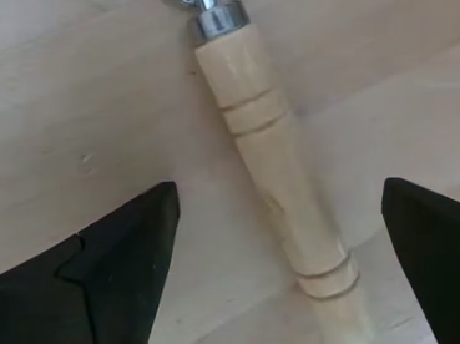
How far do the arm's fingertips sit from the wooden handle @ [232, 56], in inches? about 1.6 inches
